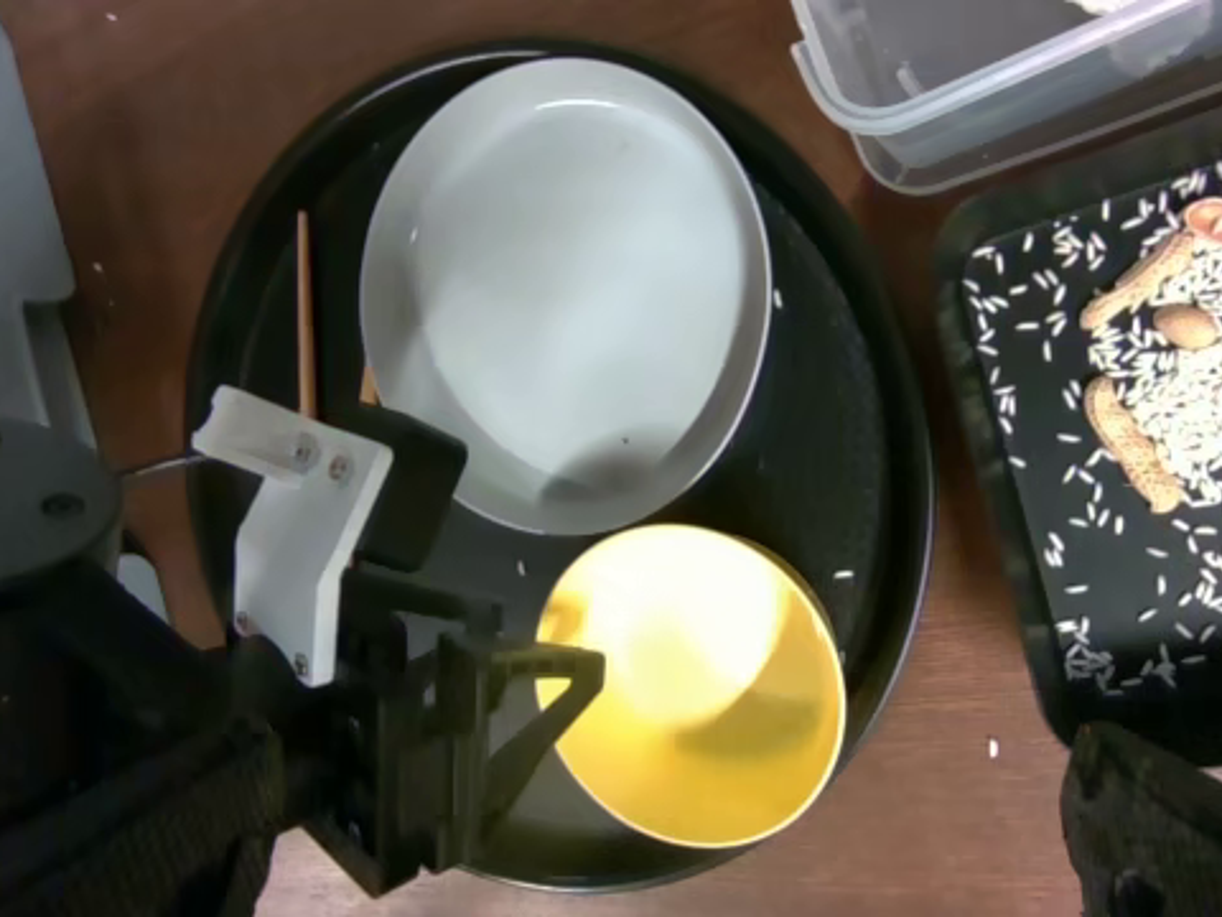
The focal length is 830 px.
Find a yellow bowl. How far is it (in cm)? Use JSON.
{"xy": [701, 750], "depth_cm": 34.0}
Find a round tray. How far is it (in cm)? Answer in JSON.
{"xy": [818, 485], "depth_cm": 31.7}
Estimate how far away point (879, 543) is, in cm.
31.0
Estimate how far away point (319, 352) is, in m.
0.403
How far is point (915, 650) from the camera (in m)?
0.315
